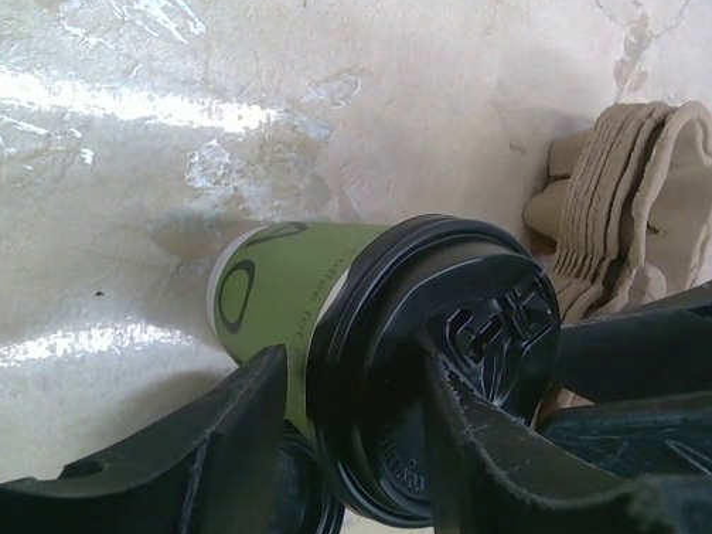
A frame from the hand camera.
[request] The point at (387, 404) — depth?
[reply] The point at (387, 404) has a depth from the camera of 0.14m.
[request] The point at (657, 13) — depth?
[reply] The point at (657, 13) has a depth from the camera of 0.39m.
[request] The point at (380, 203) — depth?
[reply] The point at (380, 203) has a depth from the camera of 0.27m.
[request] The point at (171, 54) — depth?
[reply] The point at (171, 54) has a depth from the camera of 0.20m.
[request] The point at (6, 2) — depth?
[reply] The point at (6, 2) has a depth from the camera of 0.17m.
